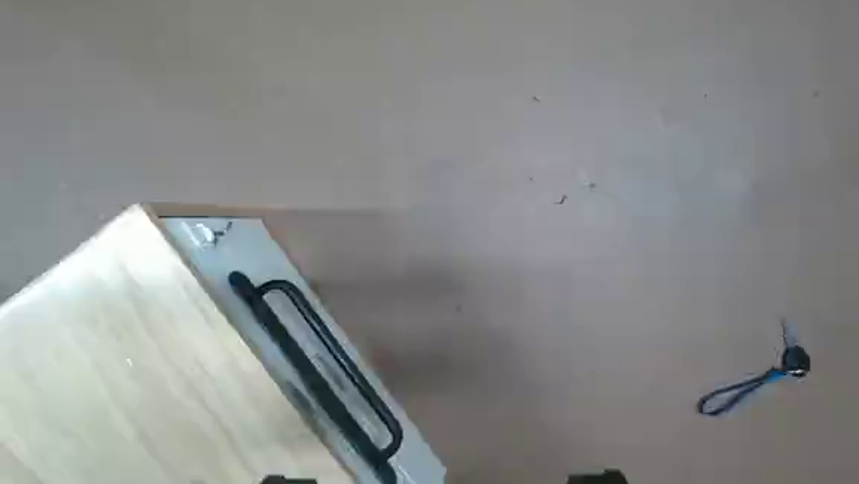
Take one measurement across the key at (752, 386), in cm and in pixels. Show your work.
Real span ≈ 10.5 cm
Edge pixels: (724, 413), (799, 344)
Span in pixels = √((799 - 724)² + (413 - 344)²) = 102 px
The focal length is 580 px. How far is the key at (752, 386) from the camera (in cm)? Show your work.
Distance = focal length × real span / span in pixels = 580 × 10.5 / 102 = 59.7 cm
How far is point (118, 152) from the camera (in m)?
0.578
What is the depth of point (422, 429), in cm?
61.6
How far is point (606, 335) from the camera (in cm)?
60.1
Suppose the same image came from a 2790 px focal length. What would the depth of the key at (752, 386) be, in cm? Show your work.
Distance = focal length × real span / span in pixels = 2790 × 10.5 / 102 = 287.2 cm
